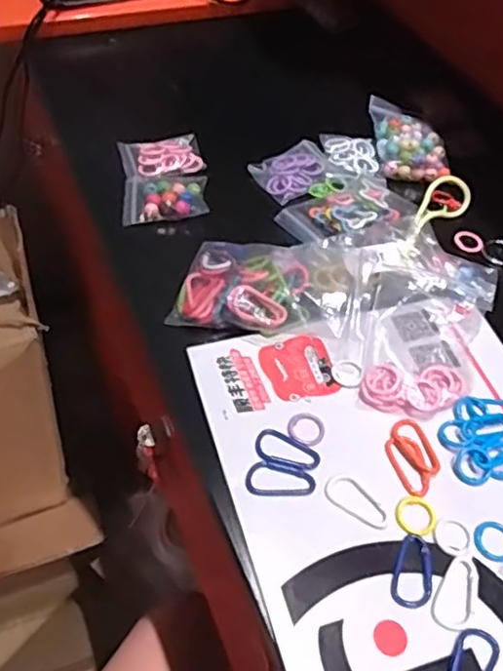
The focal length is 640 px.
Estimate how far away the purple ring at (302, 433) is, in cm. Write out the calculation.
Endpoints: (287, 430), (325, 430)
True size ~ 2.6 cm
Size in the image = 325 - 287 = 38 px
Distance from the camera = focal length * true size / size in the image = 640 * 2.6 / 38 = 43.8 cm
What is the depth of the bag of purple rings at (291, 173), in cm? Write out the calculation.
Endpoints: (260, 187), (324, 155)
True size ~ 6.9 cm
Size in the image = sqrt((324 - 260)**2 + (187 - 155)**2) = 72 px
Distance from the camera = focal length * true size / size in the image = 640 * 6.9 / 72 = 61.3 cm
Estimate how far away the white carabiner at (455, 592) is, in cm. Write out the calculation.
Endpoints: (467, 555), (446, 629)
True size ~ 4.6 cm
Size in the image = sqrt((467 - 446)**2 + (629 - 555)**2) = 77 px
Distance from the camera = focal length * true size / size in the image = 640 * 4.6 / 77 = 38.2 cm
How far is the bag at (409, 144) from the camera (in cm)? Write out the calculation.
Endpoints: (390, 103), (390, 179)
True size ~ 7.7 cm
Size in the image = 179 - 103 = 76 px
Distance from the camera = focal length * true size / size in the image = 640 * 7.7 / 76 = 64.8 cm
